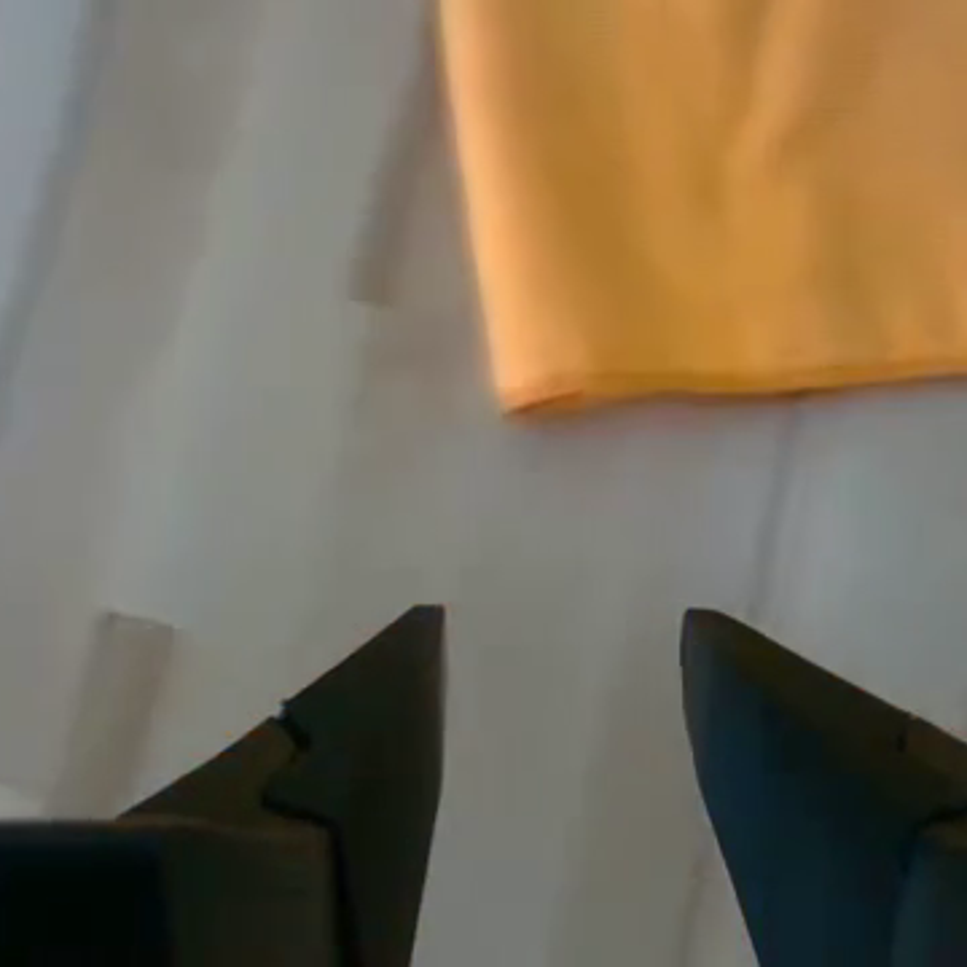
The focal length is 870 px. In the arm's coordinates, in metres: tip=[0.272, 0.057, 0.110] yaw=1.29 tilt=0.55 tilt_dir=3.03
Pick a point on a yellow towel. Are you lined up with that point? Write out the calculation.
Yellow towel: at (815, 192)
Going straight down, the gripper lands at: (574, 653)
Offset right in the image ≈ 0.063 m
Offset up in the image ≈ 0.115 m
Image right, in the arm's axes = (cos(yaw), sin(yaw)) = (cos(1.29), sin(1.29)) = (0.277, 0.961)
Image up, in the arm's axes = (-sin(yaw), cos(yaw)) = (-0.961, 0.277)
Move = offset right * image right + offset up * image up = 0.063 * (0.277, 0.961) + 0.115 * (-0.961, 0.277) = (-0.093, 0.092) m
Target = tip + move = (0.272, 0.057) + (-0.093, 0.092) = (0.179, 0.149) m
Distance to move = sqrt((-0.093)^2 + 0.092^2) = 0.131 m
Lined up (within 0.02 m)? 0.131 >= 0.02, so no
